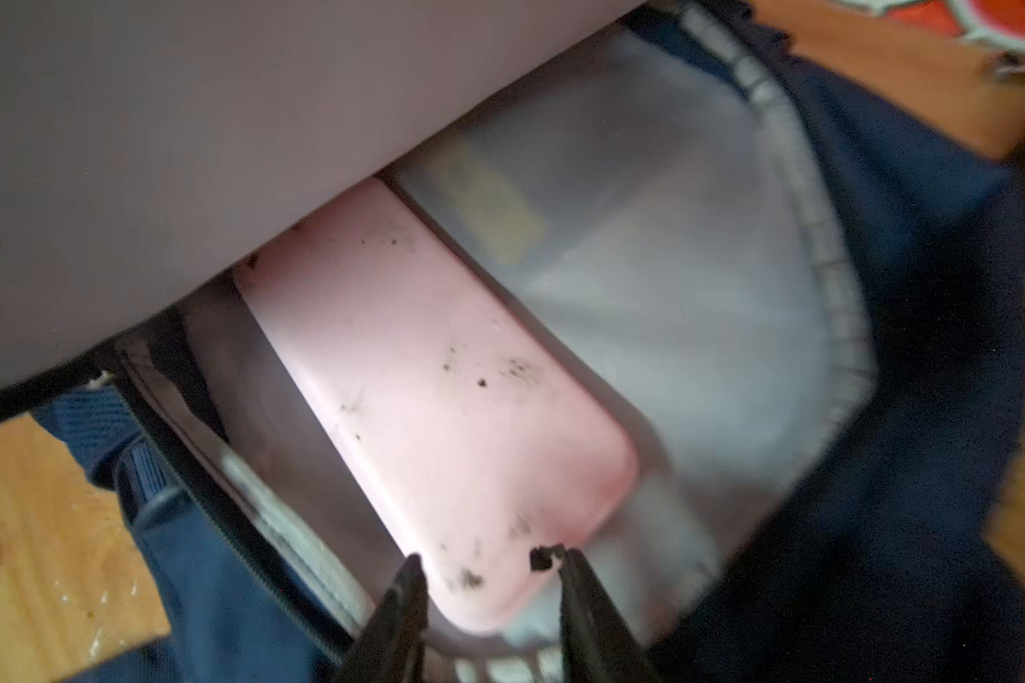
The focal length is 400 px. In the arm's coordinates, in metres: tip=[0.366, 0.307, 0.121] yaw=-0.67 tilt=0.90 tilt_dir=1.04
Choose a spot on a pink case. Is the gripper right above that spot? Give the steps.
Pink case: pixel (431, 395)
Where the gripper would land: (511, 560)
Gap right in the picture ≈ -0.029 m
Gap up in the picture ≈ 0.053 m
Picture right, in the arm's axes = (cos(yaw), sin(yaw)) = (cos(-0.67), sin(-0.67)) = (0.784, -0.621)
Picture up, in the arm's axes = (-sin(yaw), cos(yaw)) = (0.621, 0.784)
Move = gap right · picture right + gap up · picture up = -0.029 · (0.784, -0.621) + 0.053 · (0.621, 0.784) = (0.010, 0.060) m
Target = tip + move = (0.366, 0.307) + (0.010, 0.060) = (0.376, 0.367) m
Distance to move = √(0.010² + 0.060²) = 0.061 m
Lined up (within 0.02 m)? 0.061 ≥ 0.02, so no
